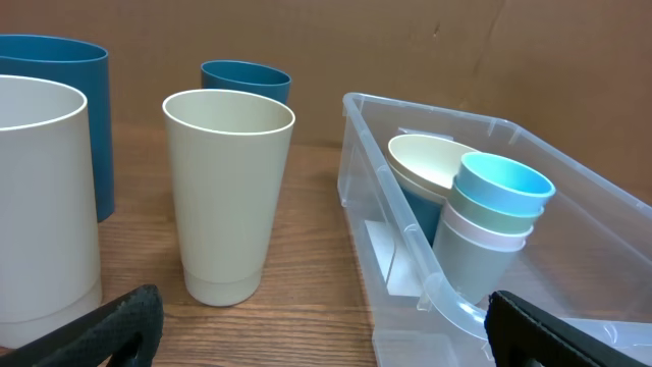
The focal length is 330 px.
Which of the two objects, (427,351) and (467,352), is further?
(427,351)

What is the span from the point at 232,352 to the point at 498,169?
0.28m

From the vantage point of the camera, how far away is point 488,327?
0.10 meters

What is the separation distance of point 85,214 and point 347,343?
21.8cm

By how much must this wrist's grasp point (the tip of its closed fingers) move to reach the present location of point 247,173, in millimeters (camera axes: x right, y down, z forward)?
(-51, -41, 120)

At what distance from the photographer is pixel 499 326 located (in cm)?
8.9

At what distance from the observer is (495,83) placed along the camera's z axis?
608 mm

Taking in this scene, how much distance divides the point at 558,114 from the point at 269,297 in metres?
0.67

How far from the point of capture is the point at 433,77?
58.8 centimetres

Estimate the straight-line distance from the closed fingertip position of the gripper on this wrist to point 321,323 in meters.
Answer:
0.21

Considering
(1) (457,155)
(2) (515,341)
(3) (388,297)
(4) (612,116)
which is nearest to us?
(2) (515,341)

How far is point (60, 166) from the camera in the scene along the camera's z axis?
7.07 inches

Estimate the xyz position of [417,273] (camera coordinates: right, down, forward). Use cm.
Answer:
(4.9, 4.9, 18.2)

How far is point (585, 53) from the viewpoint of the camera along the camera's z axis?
0.60 m

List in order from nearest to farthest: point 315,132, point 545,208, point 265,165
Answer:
point 265,165 → point 545,208 → point 315,132

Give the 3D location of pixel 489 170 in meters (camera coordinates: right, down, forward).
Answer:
(0.150, -0.013, 0.305)

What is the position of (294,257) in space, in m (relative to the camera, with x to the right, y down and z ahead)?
(-0.035, 0.078, 0.356)

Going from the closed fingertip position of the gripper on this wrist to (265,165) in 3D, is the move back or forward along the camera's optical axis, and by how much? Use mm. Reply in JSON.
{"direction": "forward", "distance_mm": 125}

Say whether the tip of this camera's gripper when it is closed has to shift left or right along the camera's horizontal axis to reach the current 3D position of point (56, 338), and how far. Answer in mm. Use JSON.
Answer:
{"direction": "left", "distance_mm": 51}

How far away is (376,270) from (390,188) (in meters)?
0.08

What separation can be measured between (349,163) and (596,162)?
0.66 metres

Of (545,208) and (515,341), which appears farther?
(545,208)

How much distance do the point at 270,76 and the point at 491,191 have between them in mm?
242

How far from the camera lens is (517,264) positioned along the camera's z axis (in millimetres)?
419

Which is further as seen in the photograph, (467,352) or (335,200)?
(335,200)

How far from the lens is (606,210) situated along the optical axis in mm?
342

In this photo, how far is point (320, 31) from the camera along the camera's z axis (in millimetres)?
523
